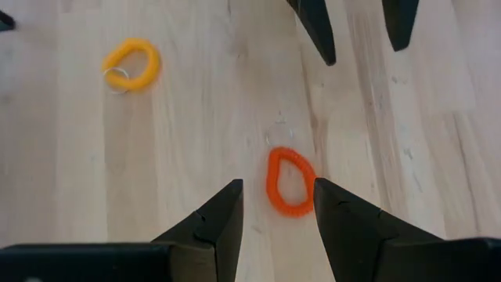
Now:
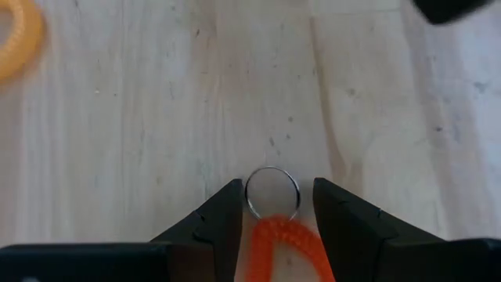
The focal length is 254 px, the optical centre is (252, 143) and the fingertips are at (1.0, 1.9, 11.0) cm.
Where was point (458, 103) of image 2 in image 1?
[382, 88]
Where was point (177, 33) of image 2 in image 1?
[228, 58]
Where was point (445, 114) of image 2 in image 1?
[374, 94]
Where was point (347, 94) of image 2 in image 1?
[319, 87]
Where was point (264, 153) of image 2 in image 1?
[276, 118]
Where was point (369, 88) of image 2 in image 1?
[332, 82]
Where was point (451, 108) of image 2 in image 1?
[378, 91]
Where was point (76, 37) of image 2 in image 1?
[175, 64]
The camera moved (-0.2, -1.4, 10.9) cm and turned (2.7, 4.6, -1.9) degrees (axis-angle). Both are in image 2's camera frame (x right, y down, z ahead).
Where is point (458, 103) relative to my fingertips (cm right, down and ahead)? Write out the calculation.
In image 1: (382, 88)
Lens distortion: small
Without the rotation = (382, 88) rotated by (-2.7, -4.6, 1.9) degrees = (358, 106)
Disparity in x = 358 - 458 = -100 px
Pixels from centre = 358 - 252 = 106 px
Depth = (focal length × move right - pixels from centre × move ahead) / disparity = (254 × (-0.2) - 106 × 10.9) / (-100) = (-50.8 - 1155.4) / (-100) = -1206.2 / (-100) = 12.1 cm
Right of the camera = (x - centre x) × depth / focal length = (458 - 252) × 12.1 / 254 = 9.8 cm
Down from the camera = (y - centre y) × depth / focal length = (103 - 143) × 12.1 / 254 = -1.9 cm
Offset = (right, down, depth) - fingertips = (9.8, -1.9, 12.1) - (1.0, 1.9, 11.0) = (8.8, -3.8, 1.1) cm
Is that point where the fingertips would close? no
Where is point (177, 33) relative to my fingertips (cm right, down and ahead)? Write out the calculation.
In image 1: (228, 58)
Lens distortion: small
Without the rotation = (228, 58) rotated by (-2.7, -4.6, 1.9) degrees = (210, 69)
Disparity in y = 69 - 33 = 36 px
Pixels from centre = 69 - 143 = -74 px
Depth = (focal length × move down - pixels from centre × move ahead) / disparity = (254 × (-1.4) - (-74) × 10.9) / 36 = (-355.6 - (-806.6)) / 36 = 451 / 36 = 12.5 cm
Right of the camera = (x - centre x) × depth / focal length = (177 - 252) × 12.5 / 254 = -3.7 cm
Down from the camera = (y - centre y) × depth / focal length = (33 - 143) × 12.5 / 254 = -5.4 cm
Offset = (right, down, depth) - fingertips = (-3.7, -5.4, 12.5) - (1.0, 1.9, 11.0) = (-4.7, -7.3, 1.5) cm
Is that point where the fingertips would close? no
